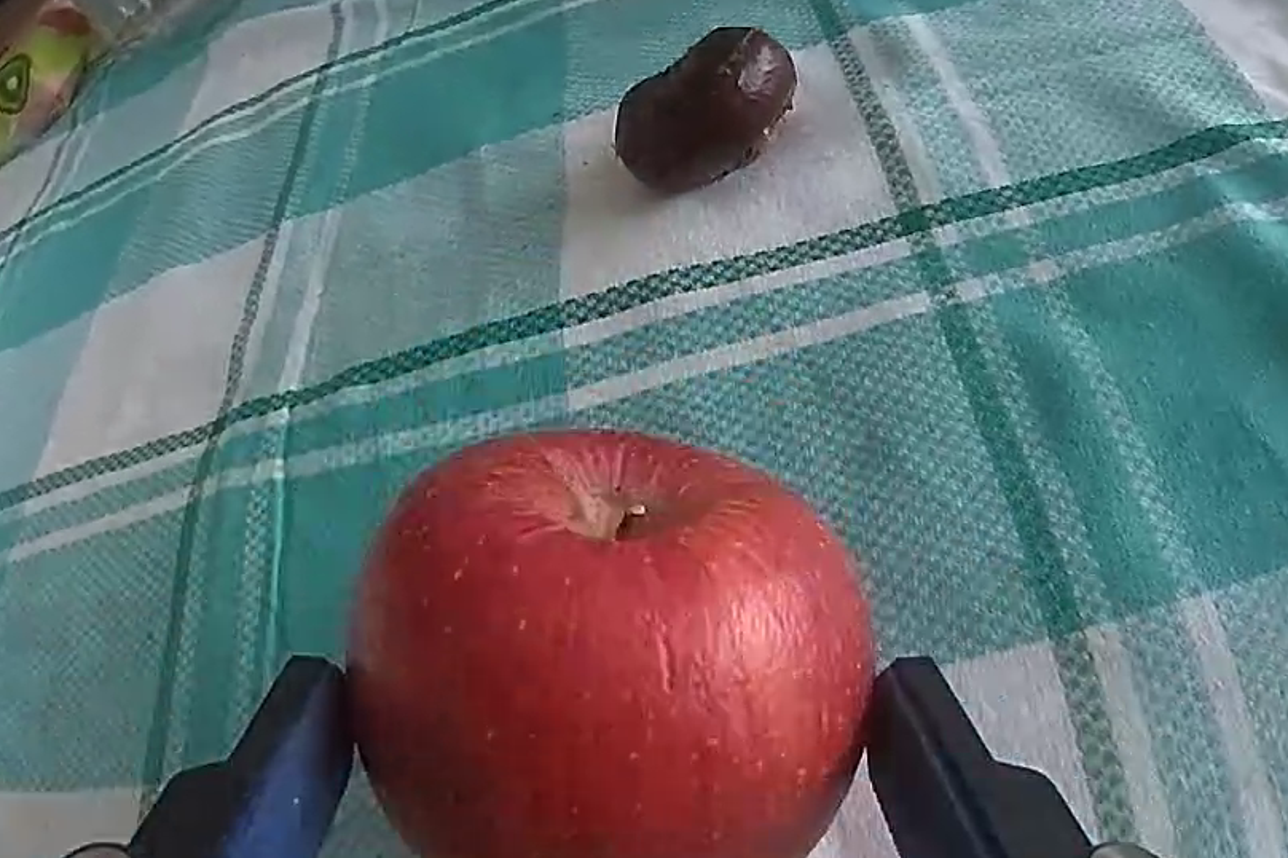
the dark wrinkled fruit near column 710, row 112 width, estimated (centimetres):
2.7
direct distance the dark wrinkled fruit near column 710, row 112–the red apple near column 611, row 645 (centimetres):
14.4
